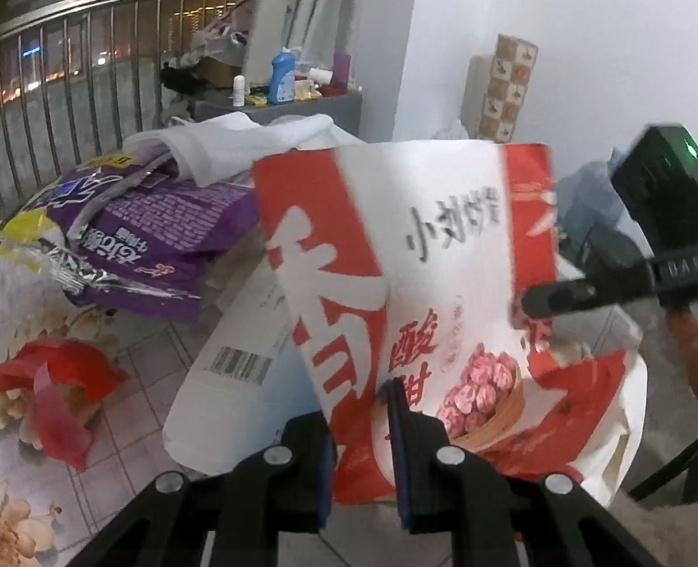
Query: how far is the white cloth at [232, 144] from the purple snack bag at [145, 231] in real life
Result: 0.074 m
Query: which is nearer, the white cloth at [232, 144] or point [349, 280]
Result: Point [349, 280]
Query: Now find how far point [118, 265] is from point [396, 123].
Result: 1.486 m
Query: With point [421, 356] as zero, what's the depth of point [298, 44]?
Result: 1.163 m
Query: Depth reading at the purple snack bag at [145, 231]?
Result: 0.143 m
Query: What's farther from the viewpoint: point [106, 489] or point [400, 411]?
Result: Point [106, 489]
